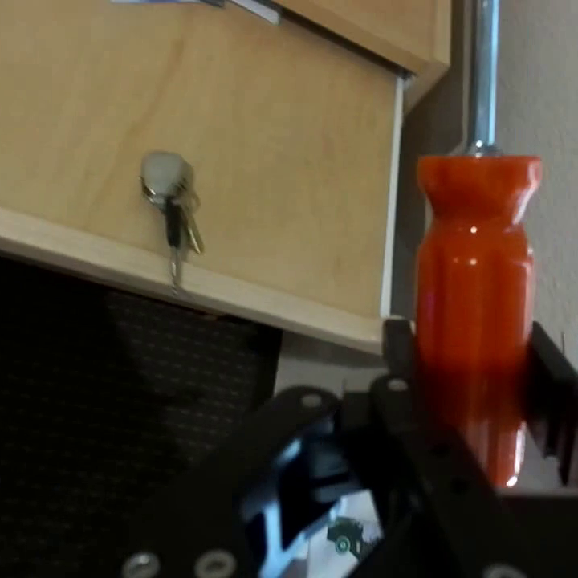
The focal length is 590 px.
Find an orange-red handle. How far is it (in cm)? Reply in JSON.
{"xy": [476, 267], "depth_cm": 13.5}
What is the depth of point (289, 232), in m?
0.43
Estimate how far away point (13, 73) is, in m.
0.36
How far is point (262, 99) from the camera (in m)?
0.45
